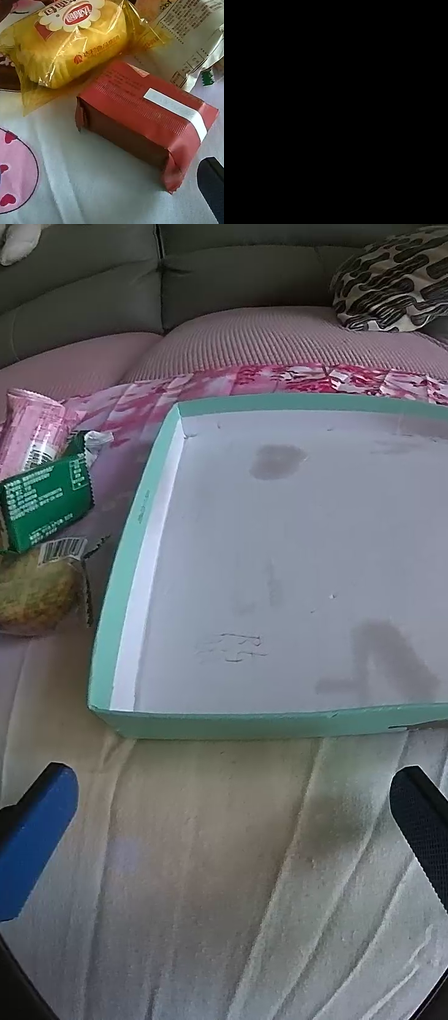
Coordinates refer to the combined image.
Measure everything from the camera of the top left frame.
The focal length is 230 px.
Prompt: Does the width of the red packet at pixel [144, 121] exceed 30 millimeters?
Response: yep

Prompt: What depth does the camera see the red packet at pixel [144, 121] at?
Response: 11.5 centimeters

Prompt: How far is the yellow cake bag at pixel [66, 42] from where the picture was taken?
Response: 12.7 centimeters

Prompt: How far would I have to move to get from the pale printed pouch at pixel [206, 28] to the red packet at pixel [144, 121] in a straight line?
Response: 7.0 centimeters

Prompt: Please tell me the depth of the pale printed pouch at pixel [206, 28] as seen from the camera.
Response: 12.8 centimeters

